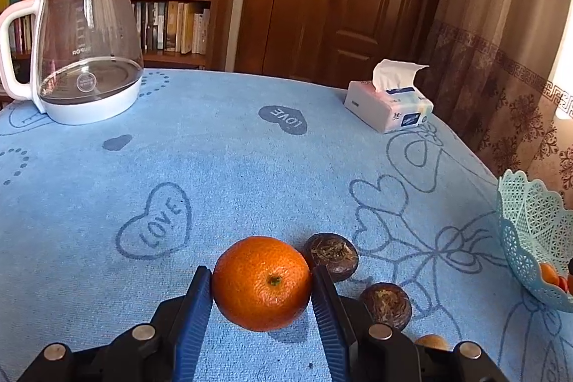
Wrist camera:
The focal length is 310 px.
Could you tell me whether the orange seen at x=261, y=283 would fit into a gap 2 cm wide?
Answer: nope
Distance, the counter seen at x=65, y=185 to the orange seen at x=261, y=283?
Answer: around 23.1 cm
